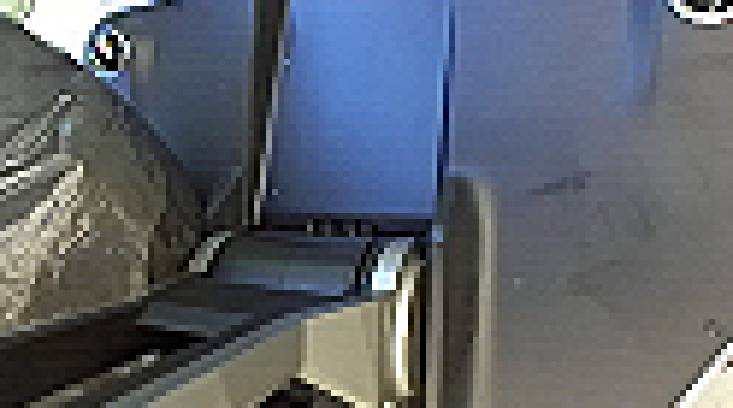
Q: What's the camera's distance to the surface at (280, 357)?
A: 23.9 centimetres
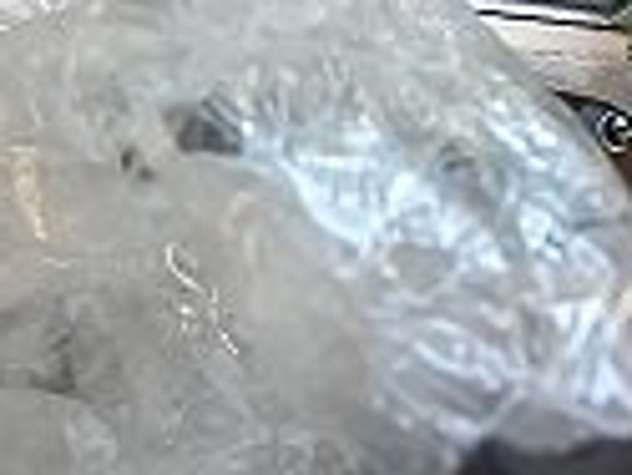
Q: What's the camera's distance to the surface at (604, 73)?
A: 101.4 centimetres
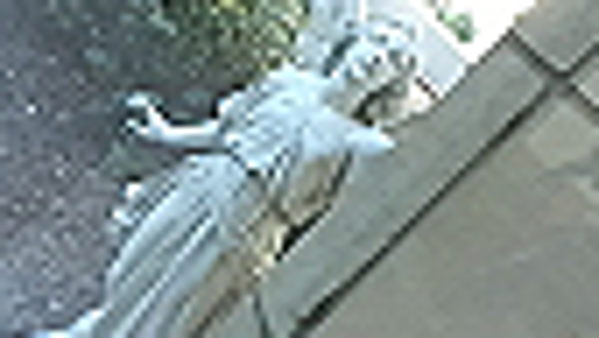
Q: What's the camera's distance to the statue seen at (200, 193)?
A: 105.6 centimetres
